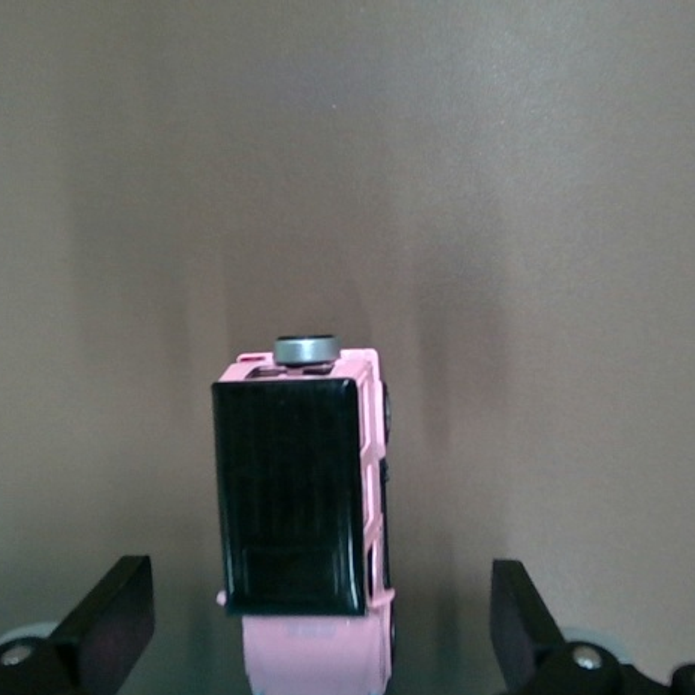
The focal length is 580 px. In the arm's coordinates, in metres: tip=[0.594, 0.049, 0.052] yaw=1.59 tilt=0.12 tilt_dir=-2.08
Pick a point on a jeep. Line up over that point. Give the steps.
Jeep: pixel (305, 523)
Going straight down, the gripper lands at: (327, 571)
Error right in the picture ≈ -0.001 m
Error up in the picture ≈ 0.022 m
Picture right, in the arm's axes = (cos(yaw), sin(yaw)) = (cos(1.59), sin(1.59)) = (-0.019, 1.000)
Picture up, in the arm's axes = (-sin(yaw), cos(yaw)) = (-1.000, -0.019)
Move = error right × picture right + error up × picture up = -0.001 × (-0.019, 1.000) + 0.022 × (-1.000, -0.019) = (-0.022, -0.001) m
Goal = tip + move = (0.594, 0.049) + (-0.022, -0.001) = (0.572, 0.048) m
Distance to move = √((-0.022)² + (-0.001)²) = 0.022 m
Lined up before moving (within 0.02 m)? 0.022 ≥ 0.02, so no
